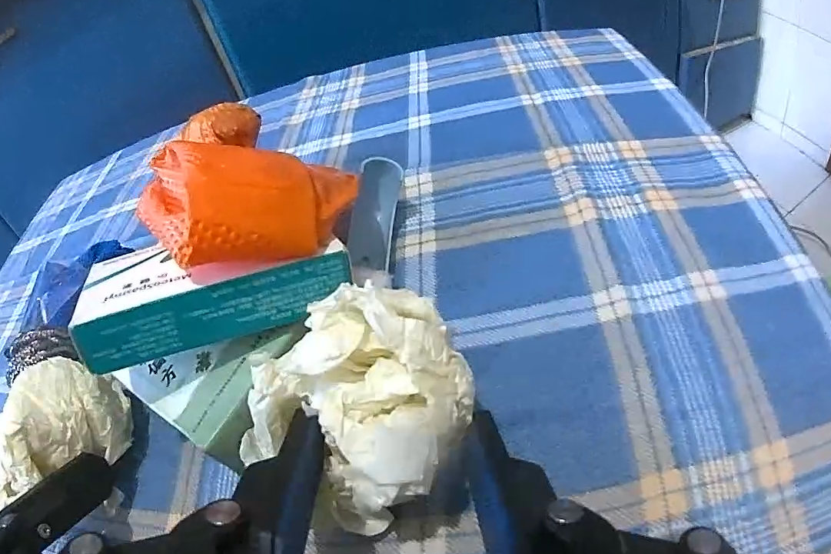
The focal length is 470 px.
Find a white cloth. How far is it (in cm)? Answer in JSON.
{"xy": [380, 375], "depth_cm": 10.8}
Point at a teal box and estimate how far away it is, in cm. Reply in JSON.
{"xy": [141, 308], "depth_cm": 12.2}
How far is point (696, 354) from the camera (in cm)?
12.8
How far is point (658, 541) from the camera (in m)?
0.070
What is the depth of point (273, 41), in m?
0.511
